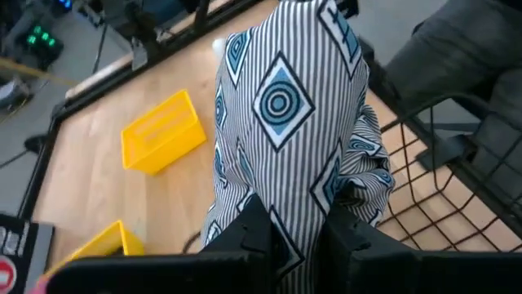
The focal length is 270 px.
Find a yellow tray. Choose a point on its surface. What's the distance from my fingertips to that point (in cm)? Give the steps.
Where the fingertips would meet: pixel (287, 195), depth ≈ 11.0 cm
Yellow tray: pixel (174, 121), depth ≈ 53.8 cm
Forward = object depth - fingertip depth = 53.8 - 11.0 = 42.8 cm
Right of the fingertips ≈ -19.0 cm
Down from the fingertips ≈ -7.6 cm
Distance = sqrt(forward^2 + right^2 + down^2) = sqrt(42.8^2 + (-19.0)^2 + (-7.6)^2) = 47.4 cm
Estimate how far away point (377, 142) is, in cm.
12.5
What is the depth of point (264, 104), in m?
0.078
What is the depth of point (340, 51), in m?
0.073
